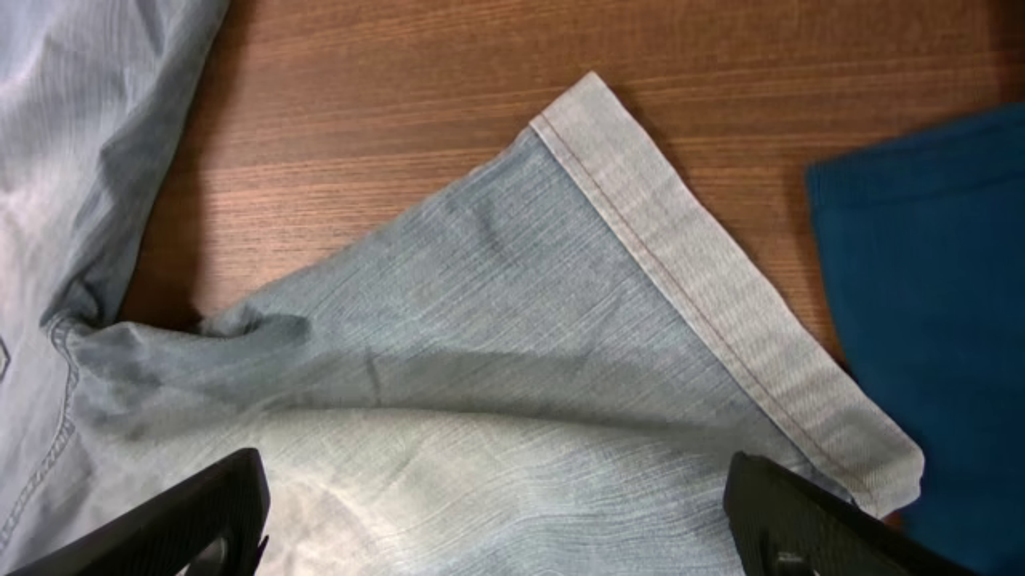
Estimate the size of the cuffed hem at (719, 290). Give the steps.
Physical size ≈ 20.8 cm
Edge pixels: (557, 101), (905, 505)
Size in the image = √((905 − 557)² + (505 − 101)²) = 533 px
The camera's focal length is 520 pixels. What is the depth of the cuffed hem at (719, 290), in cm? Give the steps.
Depth = focal length × physical size / size in the image = 520 × 20.8 / 533 = 20.3 cm
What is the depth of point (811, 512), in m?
0.071
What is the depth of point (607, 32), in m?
0.226
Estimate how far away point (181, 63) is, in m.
0.273
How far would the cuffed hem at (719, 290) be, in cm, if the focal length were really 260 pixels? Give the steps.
Depth = focal length × physical size / size in the image = 260 × 20.8 / 533 = 10.1 cm
